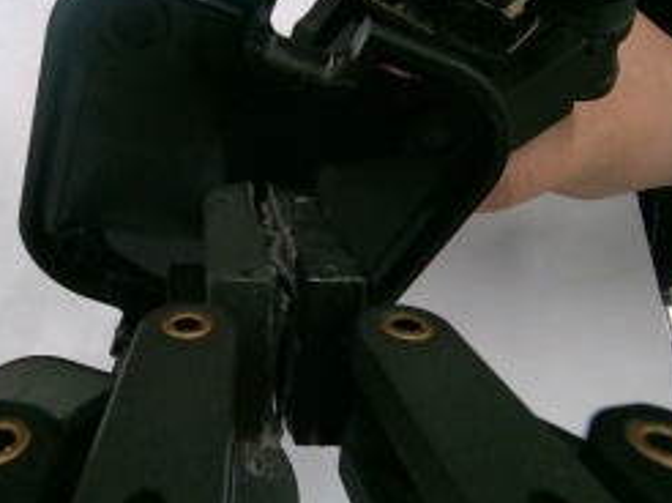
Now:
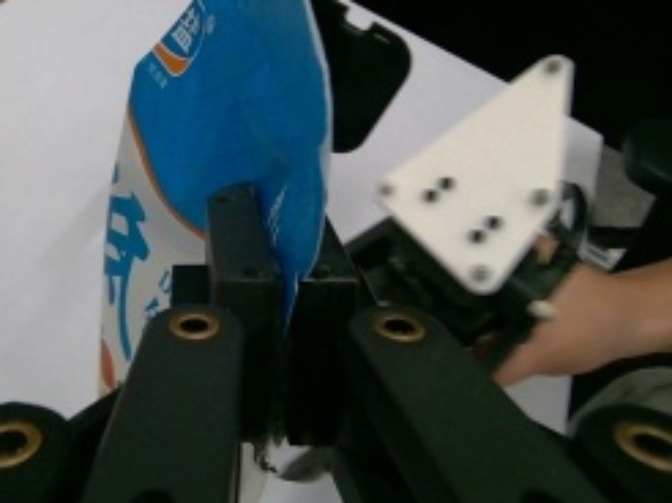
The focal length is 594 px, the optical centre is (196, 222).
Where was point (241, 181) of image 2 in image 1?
moved
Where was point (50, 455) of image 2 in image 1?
on the gripper
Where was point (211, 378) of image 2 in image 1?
on the gripper
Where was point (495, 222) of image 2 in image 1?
out of view
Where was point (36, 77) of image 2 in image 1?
out of view
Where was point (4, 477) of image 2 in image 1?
on the gripper
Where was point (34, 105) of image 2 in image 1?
out of view
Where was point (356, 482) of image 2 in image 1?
on the gripper
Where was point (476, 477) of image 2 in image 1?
on the gripper
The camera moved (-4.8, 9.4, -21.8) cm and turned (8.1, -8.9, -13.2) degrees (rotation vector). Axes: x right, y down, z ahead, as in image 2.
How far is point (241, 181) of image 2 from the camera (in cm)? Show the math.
In image 1: it moved, so can't triangulate
Depth ≈ 11.9 cm
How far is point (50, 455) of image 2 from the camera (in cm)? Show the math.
In image 1: it moves with the camera, so can't triangulate
Depth ≈ 5.7 cm
